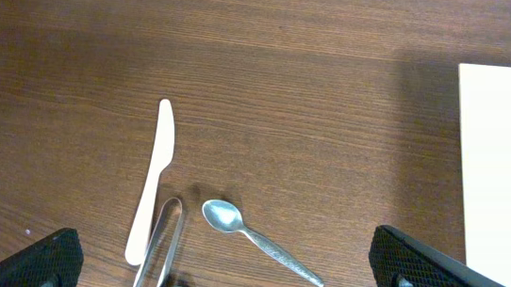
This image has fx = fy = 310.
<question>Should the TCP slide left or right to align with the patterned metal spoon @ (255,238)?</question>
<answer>Right.</answer>
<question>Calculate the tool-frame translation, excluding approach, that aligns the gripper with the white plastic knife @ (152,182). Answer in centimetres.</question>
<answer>8.2 centimetres to the left, 11.8 centimetres down.</answer>
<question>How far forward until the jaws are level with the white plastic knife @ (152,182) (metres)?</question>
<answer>~0.203 metres.</answer>
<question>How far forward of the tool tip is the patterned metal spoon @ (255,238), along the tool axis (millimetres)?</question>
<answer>~155 millimetres.</answer>
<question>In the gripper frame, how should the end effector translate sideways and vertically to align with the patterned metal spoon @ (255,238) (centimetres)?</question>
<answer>2.6 centimetres to the right, 15.2 centimetres down.</answer>
